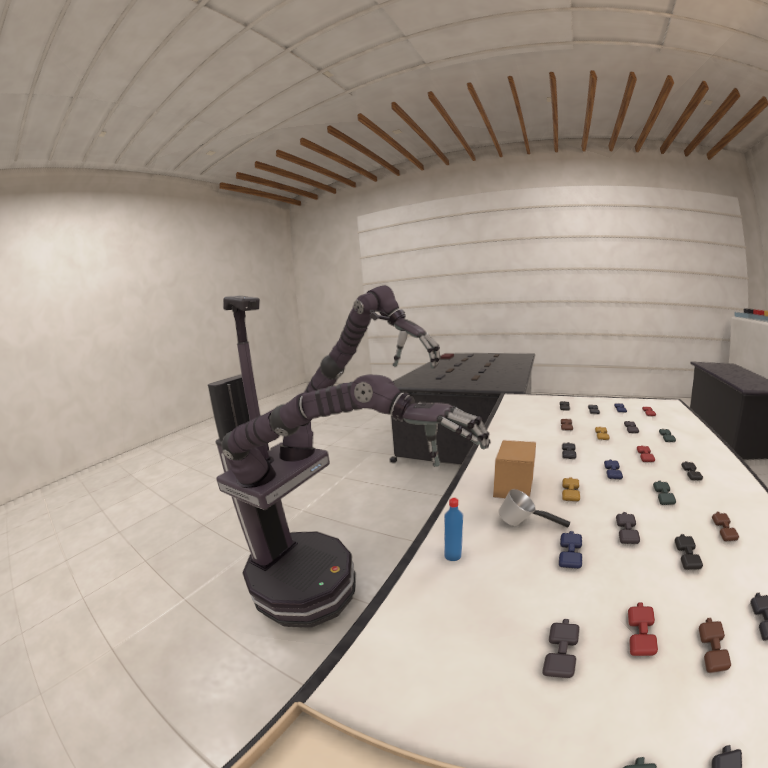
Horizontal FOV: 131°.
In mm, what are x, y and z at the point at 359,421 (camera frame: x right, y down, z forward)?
(-336, 514, 4559)

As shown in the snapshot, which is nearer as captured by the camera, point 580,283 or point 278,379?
point 580,283

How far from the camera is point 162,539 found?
2036 mm

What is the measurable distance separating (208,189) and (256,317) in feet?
8.75

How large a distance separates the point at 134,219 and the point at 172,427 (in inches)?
130.65

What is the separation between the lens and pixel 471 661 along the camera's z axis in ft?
1.73

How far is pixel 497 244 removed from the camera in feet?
15.55

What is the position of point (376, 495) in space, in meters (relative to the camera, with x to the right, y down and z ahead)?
(-0.062, 0.925, 2.674)

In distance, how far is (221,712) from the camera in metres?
0.81

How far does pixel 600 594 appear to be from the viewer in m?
0.61

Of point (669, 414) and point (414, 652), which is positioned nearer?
point (414, 652)

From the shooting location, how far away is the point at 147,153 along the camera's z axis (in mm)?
3080

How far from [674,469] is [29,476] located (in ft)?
19.68

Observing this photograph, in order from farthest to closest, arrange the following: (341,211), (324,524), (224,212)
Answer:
(341,211)
(224,212)
(324,524)

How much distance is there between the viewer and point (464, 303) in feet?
17.12

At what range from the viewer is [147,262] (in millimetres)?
3958

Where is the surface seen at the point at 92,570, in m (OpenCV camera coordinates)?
(-2.159, 1.381, 1.526)

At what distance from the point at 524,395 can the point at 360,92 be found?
3.87 meters

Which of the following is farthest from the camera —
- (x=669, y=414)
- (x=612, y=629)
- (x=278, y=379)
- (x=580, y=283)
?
(x=278, y=379)

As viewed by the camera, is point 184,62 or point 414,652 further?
point 184,62

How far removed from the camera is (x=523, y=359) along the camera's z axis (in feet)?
12.45

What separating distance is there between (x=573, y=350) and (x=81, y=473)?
24.074 ft

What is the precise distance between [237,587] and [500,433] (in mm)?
1815
